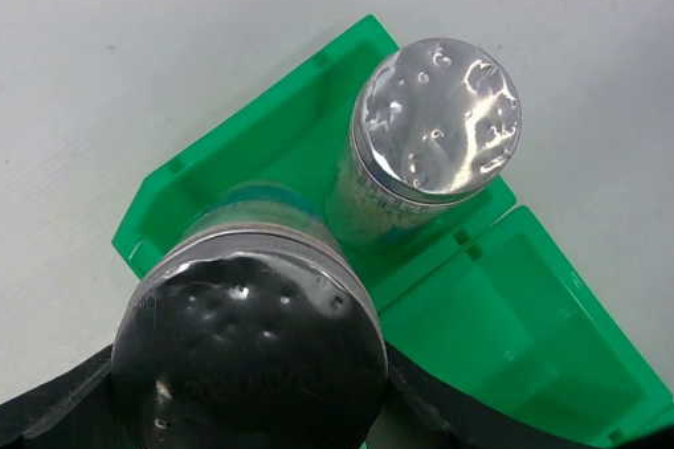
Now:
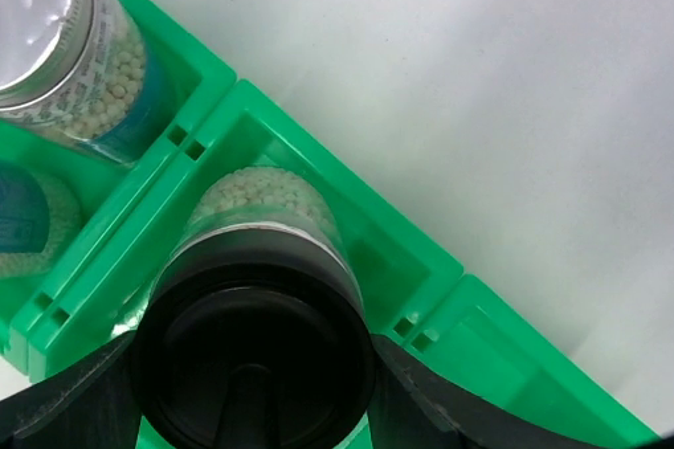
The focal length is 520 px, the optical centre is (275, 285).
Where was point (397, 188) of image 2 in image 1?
hidden
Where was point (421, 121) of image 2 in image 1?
[602, 259]
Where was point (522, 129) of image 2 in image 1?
out of view
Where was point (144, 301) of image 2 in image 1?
hidden
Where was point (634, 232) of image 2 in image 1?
out of view
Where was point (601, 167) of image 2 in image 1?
out of view
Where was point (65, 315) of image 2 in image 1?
hidden
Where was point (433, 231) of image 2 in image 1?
hidden
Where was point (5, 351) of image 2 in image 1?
hidden
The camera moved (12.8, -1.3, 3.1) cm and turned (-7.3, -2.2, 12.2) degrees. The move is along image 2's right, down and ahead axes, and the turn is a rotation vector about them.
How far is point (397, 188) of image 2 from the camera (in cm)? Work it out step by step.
Same point in image 1: hidden, so can't triangulate
Estimated depth: about 28.4 cm
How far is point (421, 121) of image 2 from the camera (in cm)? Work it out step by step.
Same point in image 1: (602, 259)
Lens distortion: small
Corrected for the turn = (602, 259) rotated by (7.3, 2.2, -12.2) degrees = (618, 116)
Shift in x = 618 - 421 = 197 px
Pixels from centre = 618 - 275 = 343 px
Depth = (focal length * move right - pixels from centre * move ahead) / shift = (520 * 12.8 - 343 * 3.1) / 197 = (6656 - 1063.3) / 197 = 5592.7 / 197 = 28.4 cm
